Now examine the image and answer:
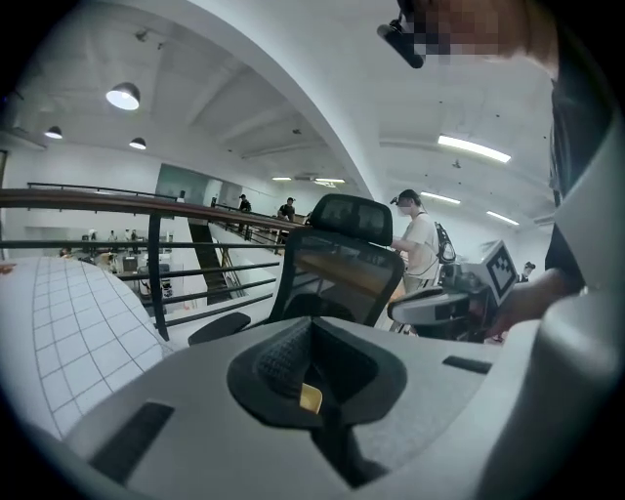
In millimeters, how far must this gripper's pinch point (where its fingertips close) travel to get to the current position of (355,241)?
547

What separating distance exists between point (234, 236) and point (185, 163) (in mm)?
3418

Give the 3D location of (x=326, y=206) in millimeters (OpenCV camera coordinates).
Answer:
(69, -172, 626)

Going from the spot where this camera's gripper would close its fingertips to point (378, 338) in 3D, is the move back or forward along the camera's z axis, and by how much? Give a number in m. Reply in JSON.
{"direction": "back", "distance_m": 0.047}

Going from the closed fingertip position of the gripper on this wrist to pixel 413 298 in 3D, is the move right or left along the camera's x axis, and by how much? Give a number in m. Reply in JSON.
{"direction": "right", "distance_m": 0.148}

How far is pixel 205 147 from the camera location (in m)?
4.265

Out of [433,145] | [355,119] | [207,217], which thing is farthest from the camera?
[433,145]

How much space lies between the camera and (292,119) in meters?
3.033

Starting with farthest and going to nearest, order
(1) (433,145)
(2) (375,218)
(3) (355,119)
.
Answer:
1. (1) (433,145)
2. (3) (355,119)
3. (2) (375,218)

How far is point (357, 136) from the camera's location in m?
2.004

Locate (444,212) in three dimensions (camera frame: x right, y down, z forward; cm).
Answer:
(478.0, -119.4, 410.7)

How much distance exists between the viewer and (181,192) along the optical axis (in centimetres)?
422.3

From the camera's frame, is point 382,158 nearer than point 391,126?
No

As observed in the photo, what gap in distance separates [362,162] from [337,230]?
8.110 ft

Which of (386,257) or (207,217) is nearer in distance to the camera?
(386,257)

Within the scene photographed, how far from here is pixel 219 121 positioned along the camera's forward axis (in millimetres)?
3276

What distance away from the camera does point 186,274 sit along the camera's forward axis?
73.5 cm

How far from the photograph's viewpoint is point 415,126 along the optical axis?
213.9 cm

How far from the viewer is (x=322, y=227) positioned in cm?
65.1

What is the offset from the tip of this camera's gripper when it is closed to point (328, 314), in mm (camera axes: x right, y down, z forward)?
(68, 242, 480)

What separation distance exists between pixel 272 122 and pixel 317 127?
2.929m

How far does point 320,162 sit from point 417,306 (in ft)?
19.005

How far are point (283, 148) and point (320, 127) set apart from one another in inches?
153.58

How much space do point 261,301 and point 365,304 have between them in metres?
1.127

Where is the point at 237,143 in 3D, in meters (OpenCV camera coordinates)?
(-2.794, -3.941, 4.612)

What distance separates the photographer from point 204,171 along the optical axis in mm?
4659
